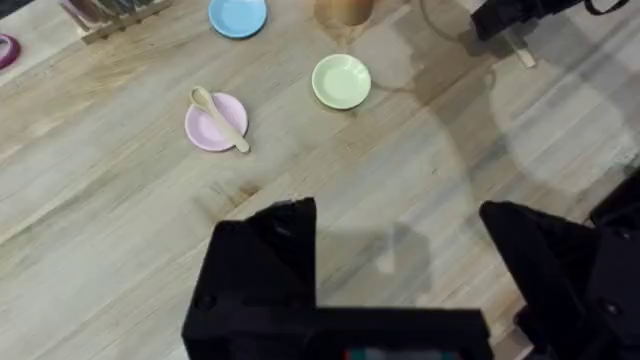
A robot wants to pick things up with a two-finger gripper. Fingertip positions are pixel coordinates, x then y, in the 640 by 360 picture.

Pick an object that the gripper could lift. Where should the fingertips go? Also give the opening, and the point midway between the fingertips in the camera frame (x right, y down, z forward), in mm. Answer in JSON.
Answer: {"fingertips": [[185, 139], [247, 107]], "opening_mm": 90, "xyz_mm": [-130, -78, 475]}

